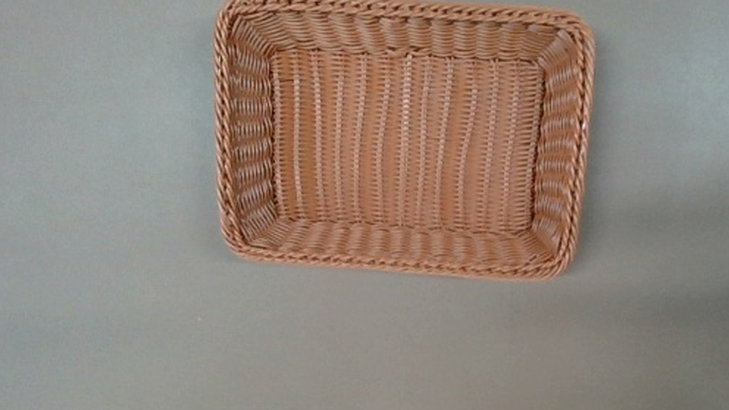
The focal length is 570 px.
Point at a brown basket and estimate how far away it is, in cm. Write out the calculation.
Pixel: (400, 134)
Edges: (217, 123), (585, 147)
Span in the image = √((585 − 217)² + (147 − 123)²) = 369 px
True span ≈ 34.4 cm
Distance = focal length × true span ÷ span in the image = 570 × 34.4 ÷ 369 = 53.1 cm
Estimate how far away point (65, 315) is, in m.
0.65
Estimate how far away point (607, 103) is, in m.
0.58
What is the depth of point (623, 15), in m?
0.56
